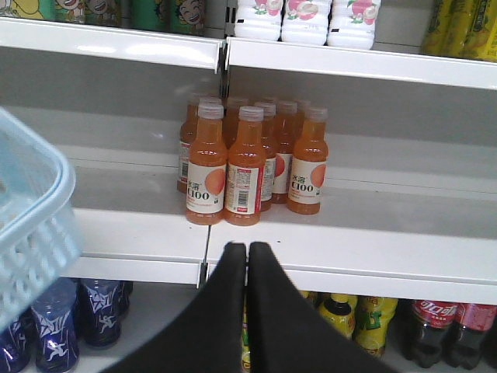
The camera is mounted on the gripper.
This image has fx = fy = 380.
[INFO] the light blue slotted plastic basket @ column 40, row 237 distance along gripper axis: 0.188 meters
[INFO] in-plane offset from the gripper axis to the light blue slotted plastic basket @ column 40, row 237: Left by 0.173 meters and down by 0.097 meters
